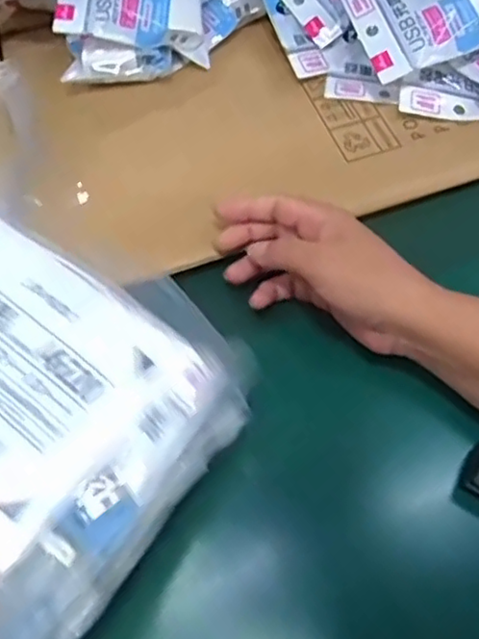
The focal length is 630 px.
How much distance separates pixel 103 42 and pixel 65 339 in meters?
0.300

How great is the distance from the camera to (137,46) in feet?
1.632

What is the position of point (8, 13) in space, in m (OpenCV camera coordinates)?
(-0.223, -0.293, 0.576)

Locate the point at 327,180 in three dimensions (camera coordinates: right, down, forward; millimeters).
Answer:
(66, -104, 458)

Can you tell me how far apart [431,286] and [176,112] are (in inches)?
10.39

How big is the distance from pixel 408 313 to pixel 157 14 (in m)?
0.330

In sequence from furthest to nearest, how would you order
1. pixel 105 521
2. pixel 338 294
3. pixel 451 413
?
pixel 451 413, pixel 338 294, pixel 105 521

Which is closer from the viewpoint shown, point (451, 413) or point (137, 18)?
point (451, 413)

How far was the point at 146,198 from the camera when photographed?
1.580ft

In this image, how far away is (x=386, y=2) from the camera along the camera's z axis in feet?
1.519

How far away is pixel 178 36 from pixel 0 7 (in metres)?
0.198

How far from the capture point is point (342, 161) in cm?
46.4

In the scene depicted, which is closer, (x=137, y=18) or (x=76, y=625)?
(x=76, y=625)

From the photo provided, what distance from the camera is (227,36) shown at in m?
0.538

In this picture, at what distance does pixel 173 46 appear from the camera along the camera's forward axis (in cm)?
51.4

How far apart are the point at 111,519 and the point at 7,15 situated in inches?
19.71

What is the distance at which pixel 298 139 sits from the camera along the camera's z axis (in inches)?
18.78

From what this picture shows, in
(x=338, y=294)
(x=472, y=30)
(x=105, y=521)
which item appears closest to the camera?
(x=105, y=521)

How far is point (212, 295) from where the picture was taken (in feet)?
1.438

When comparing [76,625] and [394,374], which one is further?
[394,374]

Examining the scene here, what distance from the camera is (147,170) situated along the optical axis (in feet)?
1.604

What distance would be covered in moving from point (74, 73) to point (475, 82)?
1.080ft

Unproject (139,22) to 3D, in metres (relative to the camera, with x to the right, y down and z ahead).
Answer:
(-0.083, -0.245, 0.492)
